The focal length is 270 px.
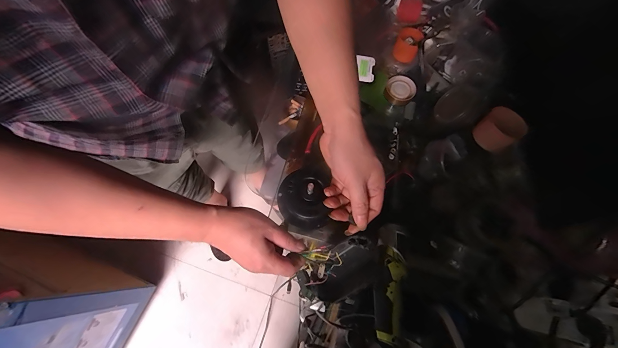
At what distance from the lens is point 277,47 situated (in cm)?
126.2

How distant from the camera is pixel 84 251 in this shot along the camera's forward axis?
3.721 feet

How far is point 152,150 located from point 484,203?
23.21 inches

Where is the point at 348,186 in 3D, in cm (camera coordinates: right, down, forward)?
(5.1, 1.6, 35.1)

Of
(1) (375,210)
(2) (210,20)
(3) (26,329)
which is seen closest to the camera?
(2) (210,20)

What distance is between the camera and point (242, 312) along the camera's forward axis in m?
1.219

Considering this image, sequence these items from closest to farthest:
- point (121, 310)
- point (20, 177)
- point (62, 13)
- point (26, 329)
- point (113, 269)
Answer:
point (62, 13)
point (20, 177)
point (26, 329)
point (121, 310)
point (113, 269)

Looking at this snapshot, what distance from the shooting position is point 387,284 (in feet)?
1.419

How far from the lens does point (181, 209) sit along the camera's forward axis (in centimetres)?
34.1

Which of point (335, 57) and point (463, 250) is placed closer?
point (335, 57)

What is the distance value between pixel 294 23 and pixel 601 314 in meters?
0.671

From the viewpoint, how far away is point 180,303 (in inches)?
48.07

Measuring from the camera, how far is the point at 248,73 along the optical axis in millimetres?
1331

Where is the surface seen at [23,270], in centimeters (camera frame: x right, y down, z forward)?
(-83.7, 28.3, 80.5)

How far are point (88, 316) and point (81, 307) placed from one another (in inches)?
2.96

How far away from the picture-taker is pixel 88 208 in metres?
0.290

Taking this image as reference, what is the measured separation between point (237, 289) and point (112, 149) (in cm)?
96.2

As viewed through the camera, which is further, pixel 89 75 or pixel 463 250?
pixel 463 250

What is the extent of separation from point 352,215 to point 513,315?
1.079 ft

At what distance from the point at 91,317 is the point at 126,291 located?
12.2 cm

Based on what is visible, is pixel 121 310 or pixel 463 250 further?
pixel 121 310

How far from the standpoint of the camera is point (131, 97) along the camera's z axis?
30.6 centimetres

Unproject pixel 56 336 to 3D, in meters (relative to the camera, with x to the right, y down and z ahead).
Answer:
(-0.686, 0.442, 0.747)
